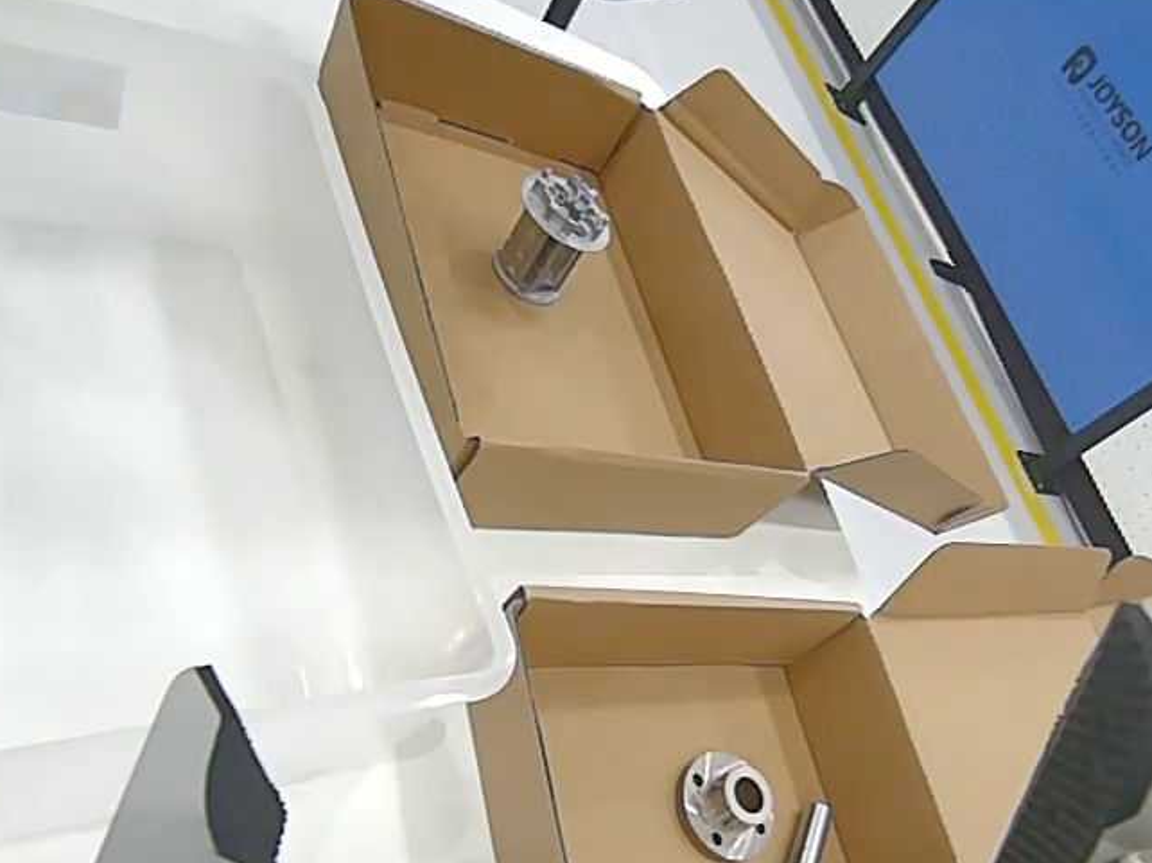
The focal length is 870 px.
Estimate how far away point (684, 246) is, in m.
0.58
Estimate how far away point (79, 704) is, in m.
0.29
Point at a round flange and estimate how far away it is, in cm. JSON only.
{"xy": [725, 799], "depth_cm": 41.5}
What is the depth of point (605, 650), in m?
0.42
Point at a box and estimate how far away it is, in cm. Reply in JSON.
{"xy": [741, 345], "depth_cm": 53.8}
